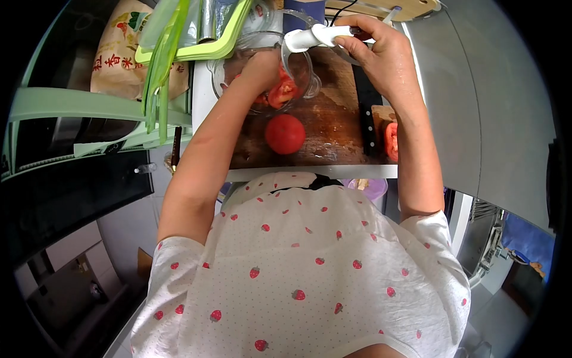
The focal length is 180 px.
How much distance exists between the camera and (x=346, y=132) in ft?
1.29

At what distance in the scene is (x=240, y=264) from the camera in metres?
0.15

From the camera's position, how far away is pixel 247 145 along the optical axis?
411mm

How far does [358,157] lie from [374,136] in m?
0.06

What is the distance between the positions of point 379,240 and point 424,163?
0.11m

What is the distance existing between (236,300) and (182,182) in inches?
5.86

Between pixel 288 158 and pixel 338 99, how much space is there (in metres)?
0.18

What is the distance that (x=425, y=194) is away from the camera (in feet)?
0.64

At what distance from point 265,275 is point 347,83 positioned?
1.390ft

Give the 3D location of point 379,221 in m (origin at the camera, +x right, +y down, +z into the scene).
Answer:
(0.126, 0.045, 0.209)

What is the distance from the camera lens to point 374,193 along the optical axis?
4.075 feet

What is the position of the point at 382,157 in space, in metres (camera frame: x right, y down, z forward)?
(0.247, -0.071, 0.401)

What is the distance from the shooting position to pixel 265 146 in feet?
1.34

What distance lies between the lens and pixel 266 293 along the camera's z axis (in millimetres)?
129

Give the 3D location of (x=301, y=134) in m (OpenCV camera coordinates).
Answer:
(0.038, -0.103, 0.354)

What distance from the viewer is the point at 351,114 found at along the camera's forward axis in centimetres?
38.2

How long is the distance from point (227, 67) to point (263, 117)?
0.16 metres

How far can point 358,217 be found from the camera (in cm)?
20.2
